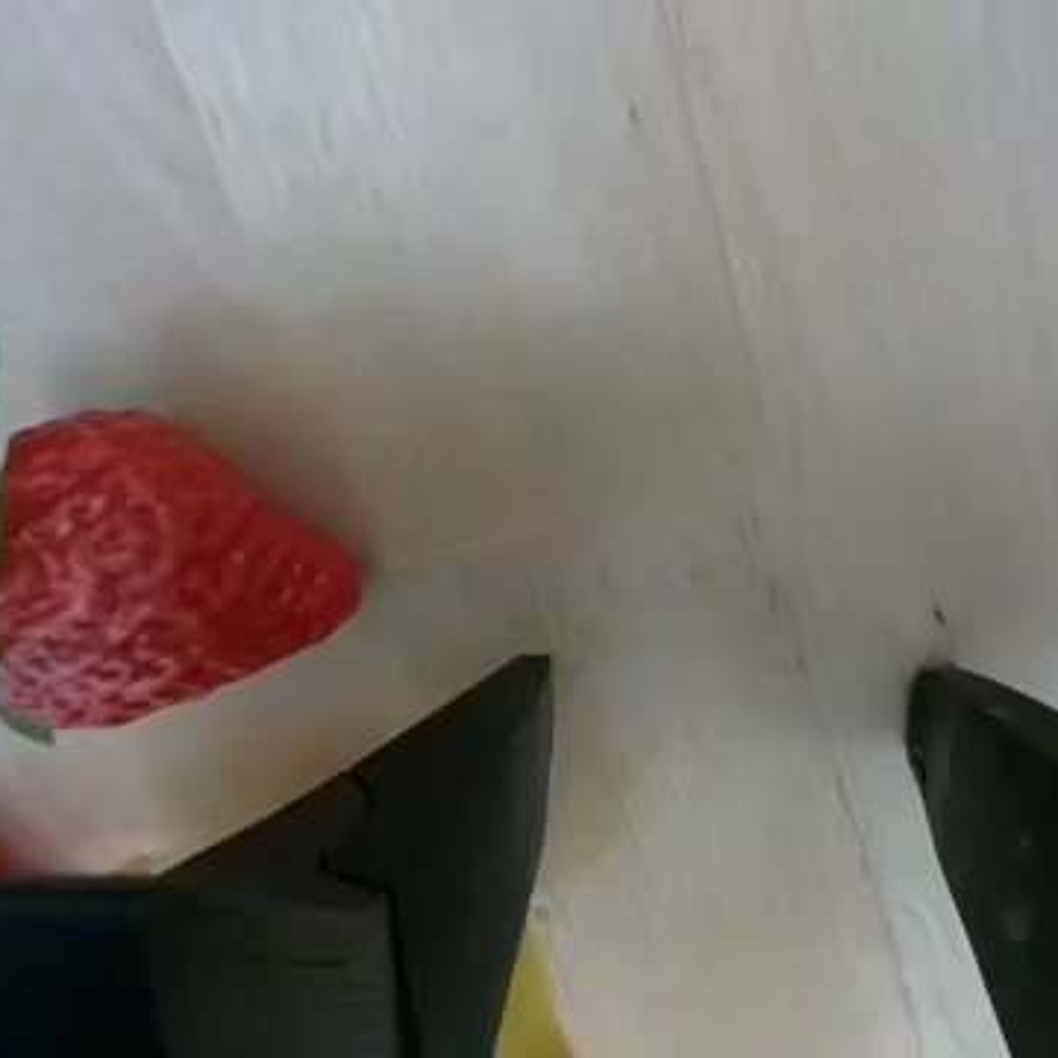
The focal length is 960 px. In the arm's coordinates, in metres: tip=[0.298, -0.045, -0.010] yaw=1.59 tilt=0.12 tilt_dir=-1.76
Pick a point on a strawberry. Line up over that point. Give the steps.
Strawberry: at (145, 577)
Spot straight below the gripper: (716, 705)
Error right in the picture: about -0.048 m
Error up in the picture: about 0.025 m
Picture right, in the arm's axes = (cos(yaw), sin(yaw)) = (cos(1.59), sin(1.59)) = (-0.019, 1.000)
Picture up, in the arm's axes = (-sin(yaw), cos(yaw)) = (-1.000, -0.019)
Move = error right * picture right + error up * picture up = -0.048 * (-0.019, 1.000) + 0.025 * (-1.000, -0.019) = (-0.024, -0.048) m
Target = tip + move = (0.298, -0.045) + (-0.024, -0.048) = (0.274, -0.093) m
Distance to move = sqrt((-0.024)^2 + (-0.048)^2) = 0.054 m
Already lined up (within 0.02 m)? 0.054 >= 0.02, so no
